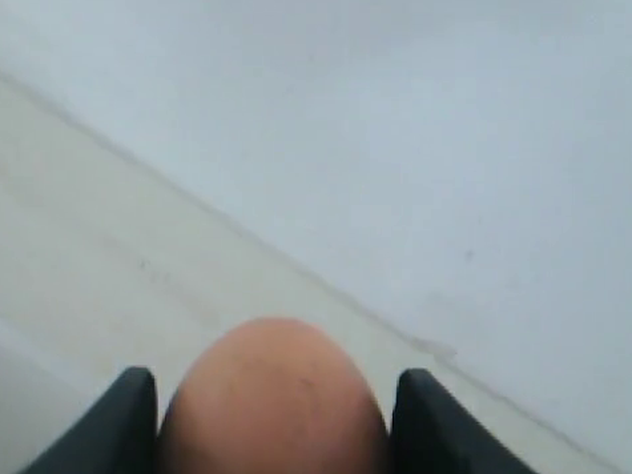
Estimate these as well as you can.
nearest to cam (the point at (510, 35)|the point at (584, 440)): The point at (510, 35)
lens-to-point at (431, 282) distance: 31.3 cm
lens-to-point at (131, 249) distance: 34.1 cm
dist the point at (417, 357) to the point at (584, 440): 8.6 cm
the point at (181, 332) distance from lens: 31.6 cm
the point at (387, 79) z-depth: 26.4 cm
